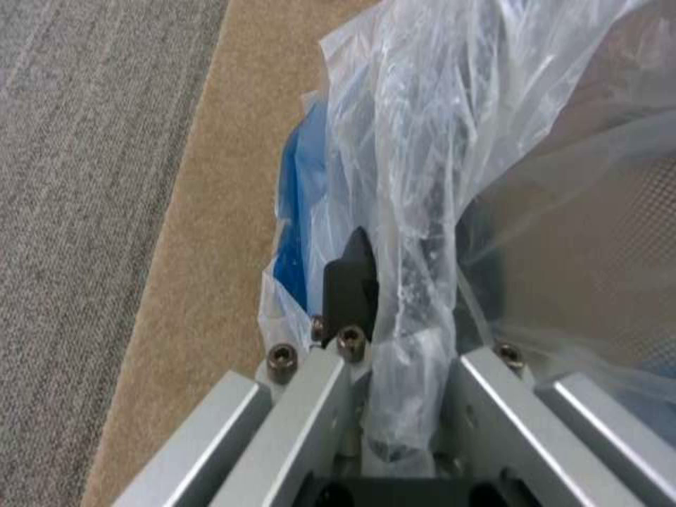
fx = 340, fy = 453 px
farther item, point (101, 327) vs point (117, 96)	Point (117, 96)
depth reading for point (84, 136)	0.438 meters
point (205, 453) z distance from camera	0.066 meters
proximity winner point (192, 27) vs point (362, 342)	Point (362, 342)
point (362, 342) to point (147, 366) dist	0.331 meters
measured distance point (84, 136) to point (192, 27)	0.187 meters
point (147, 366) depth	0.350 meters
